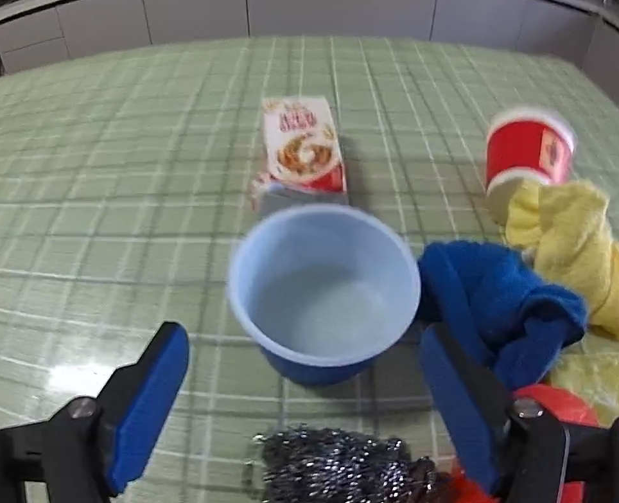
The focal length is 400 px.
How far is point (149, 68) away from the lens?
1.329ft

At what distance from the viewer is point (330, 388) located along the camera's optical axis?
0.612 ft

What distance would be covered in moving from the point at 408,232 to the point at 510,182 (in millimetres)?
75

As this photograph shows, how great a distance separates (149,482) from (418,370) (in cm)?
14.5

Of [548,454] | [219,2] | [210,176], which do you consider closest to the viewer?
[548,454]

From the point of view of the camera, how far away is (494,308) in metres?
0.17

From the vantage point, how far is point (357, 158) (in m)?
0.29

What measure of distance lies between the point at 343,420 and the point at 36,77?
0.58 meters

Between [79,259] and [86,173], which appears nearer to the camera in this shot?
[79,259]

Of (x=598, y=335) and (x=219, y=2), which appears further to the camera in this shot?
(x=219, y=2)

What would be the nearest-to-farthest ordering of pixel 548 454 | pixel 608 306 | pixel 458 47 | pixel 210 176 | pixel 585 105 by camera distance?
1. pixel 548 454
2. pixel 608 306
3. pixel 210 176
4. pixel 585 105
5. pixel 458 47

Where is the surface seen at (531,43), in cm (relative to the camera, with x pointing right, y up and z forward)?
(101.7, 92.0, 138.7)

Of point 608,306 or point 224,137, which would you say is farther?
point 224,137

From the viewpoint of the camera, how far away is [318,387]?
0.19m

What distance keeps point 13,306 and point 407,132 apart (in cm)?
33.4

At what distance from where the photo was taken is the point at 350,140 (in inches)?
12.17

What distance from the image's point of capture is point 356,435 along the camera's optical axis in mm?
145

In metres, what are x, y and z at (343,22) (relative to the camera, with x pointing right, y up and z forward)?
(0.141, 0.899, 1.355)

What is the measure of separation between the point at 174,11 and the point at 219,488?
5.343 ft

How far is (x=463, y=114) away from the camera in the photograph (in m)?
0.34

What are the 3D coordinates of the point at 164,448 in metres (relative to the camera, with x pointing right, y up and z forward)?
(-0.068, -0.096, 0.163)

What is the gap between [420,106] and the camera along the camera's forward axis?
1.136ft

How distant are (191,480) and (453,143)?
1.012ft
